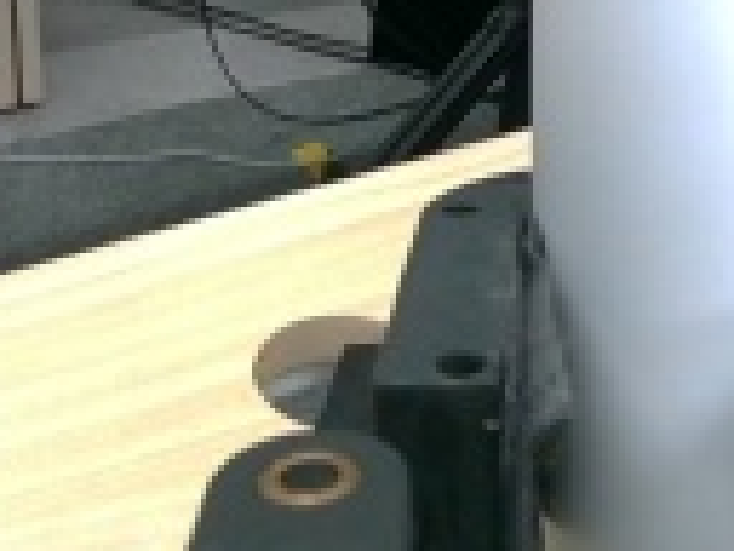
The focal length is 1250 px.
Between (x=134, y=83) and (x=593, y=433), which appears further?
(x=134, y=83)

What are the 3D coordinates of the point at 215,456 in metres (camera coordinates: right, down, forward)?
(-0.037, 0.046, 0.335)

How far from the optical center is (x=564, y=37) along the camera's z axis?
0.296 feet

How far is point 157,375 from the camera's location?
356mm

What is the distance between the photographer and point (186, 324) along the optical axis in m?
0.375

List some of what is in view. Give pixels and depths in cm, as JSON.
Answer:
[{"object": "smooth white handle", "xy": [690, 20], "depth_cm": 8.4}]

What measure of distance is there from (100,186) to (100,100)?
7.17 inches

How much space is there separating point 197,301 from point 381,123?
4.335 ft

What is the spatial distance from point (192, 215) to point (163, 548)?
48.65 inches

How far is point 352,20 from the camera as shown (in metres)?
1.916

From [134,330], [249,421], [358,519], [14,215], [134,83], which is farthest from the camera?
[134,83]

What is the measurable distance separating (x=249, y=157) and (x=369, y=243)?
122.7cm

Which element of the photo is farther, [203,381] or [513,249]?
[203,381]

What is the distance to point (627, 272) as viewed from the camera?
88 millimetres

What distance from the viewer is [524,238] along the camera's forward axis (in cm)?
9.5

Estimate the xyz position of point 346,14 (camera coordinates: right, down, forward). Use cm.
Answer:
(-2.5, -40.2, 192.7)

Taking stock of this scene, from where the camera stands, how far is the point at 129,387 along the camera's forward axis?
35.2 cm

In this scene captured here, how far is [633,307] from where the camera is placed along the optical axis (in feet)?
0.289
